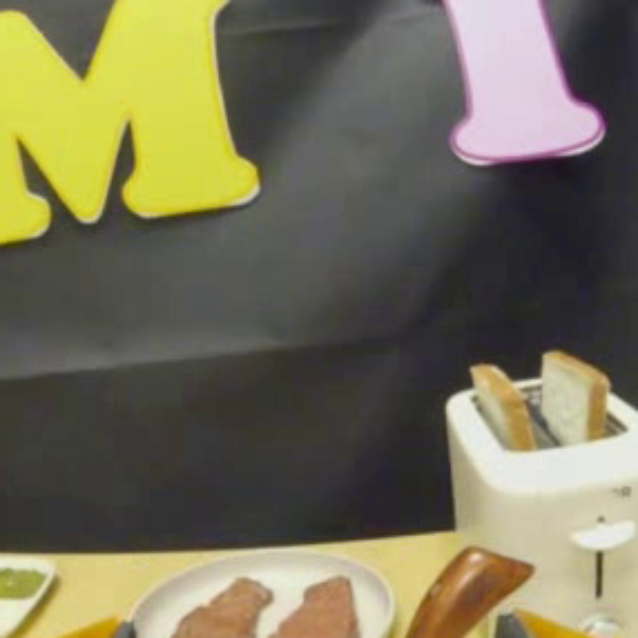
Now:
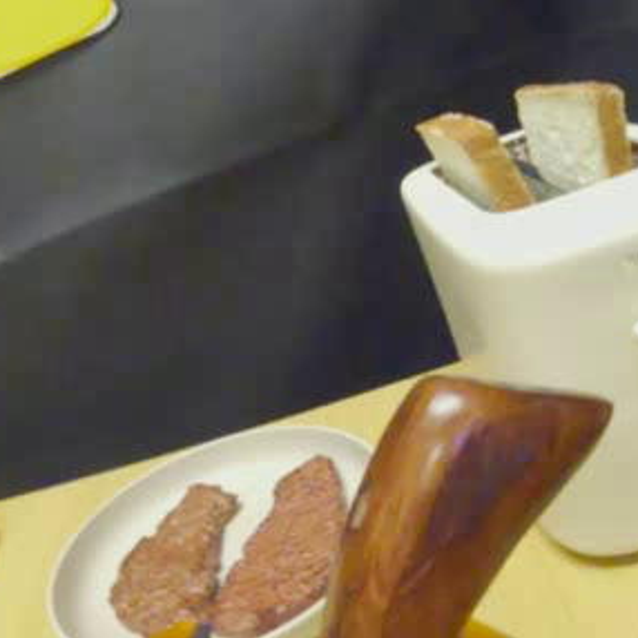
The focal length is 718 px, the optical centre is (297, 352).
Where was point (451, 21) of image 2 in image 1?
[515, 262]
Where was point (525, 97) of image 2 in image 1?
[548, 361]
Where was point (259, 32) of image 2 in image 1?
[368, 240]
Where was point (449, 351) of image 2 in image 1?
[448, 522]
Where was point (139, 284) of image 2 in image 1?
[215, 412]
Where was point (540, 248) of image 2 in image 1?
[526, 482]
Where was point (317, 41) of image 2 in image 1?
[409, 257]
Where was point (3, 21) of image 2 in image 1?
[166, 170]
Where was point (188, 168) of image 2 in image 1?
[282, 333]
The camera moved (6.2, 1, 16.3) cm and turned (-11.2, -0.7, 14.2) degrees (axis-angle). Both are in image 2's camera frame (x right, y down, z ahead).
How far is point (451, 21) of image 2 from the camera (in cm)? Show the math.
Same point in image 1: (515, 262)
Lens distortion: too large to triangulate
Depth ≈ 53.8 cm
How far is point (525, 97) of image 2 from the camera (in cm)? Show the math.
Same point in image 1: (548, 361)
Lens distortion: too large to triangulate
Depth ≈ 32.3 cm
